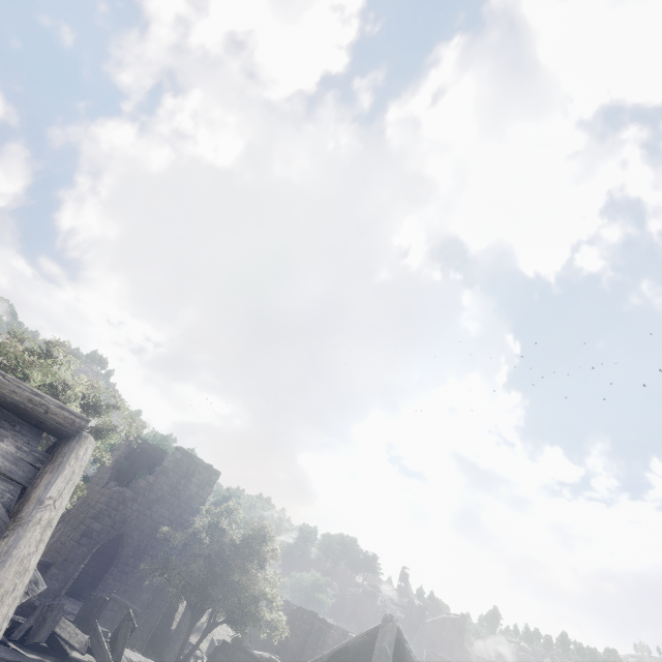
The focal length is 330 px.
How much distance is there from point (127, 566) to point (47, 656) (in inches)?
667

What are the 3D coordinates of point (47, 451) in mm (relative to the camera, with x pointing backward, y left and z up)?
(-5184, 4447, -1887)

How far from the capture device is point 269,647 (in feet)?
80.6

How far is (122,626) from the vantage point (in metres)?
7.59

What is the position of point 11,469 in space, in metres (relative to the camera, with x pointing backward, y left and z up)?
(-4.02, 3.87, -1.68)

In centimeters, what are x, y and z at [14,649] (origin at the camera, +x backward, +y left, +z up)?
(-611, 584, -587)

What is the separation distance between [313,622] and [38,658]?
23401 millimetres

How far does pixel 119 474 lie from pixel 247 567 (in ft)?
48.7

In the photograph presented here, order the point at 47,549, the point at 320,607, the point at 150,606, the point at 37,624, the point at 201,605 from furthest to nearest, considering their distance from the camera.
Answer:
the point at 320,607, the point at 150,606, the point at 47,549, the point at 201,605, the point at 37,624

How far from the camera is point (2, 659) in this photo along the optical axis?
5.52 m

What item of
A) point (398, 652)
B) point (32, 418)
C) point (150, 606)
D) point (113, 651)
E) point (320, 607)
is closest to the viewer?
point (32, 418)

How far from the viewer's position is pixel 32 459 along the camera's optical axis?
441cm

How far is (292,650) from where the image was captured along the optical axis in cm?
2348

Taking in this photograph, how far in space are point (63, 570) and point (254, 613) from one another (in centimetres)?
1090

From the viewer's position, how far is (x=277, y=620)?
17141 millimetres

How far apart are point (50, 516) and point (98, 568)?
27942mm

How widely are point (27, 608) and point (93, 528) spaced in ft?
50.4

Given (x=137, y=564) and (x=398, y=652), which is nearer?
(x=398, y=652)

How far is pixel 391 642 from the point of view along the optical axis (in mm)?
8195

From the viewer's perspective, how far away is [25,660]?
5723 mm

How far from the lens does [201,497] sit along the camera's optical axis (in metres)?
24.1

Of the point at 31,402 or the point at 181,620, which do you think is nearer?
the point at 31,402

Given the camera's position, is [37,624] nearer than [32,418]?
No
